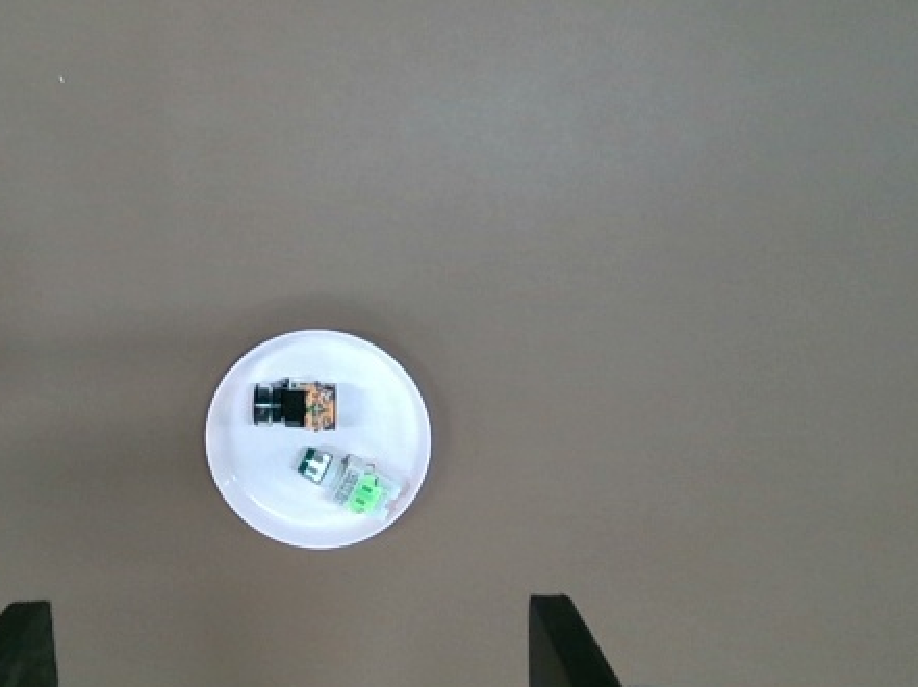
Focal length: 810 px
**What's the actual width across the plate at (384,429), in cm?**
~18.2 centimeters.

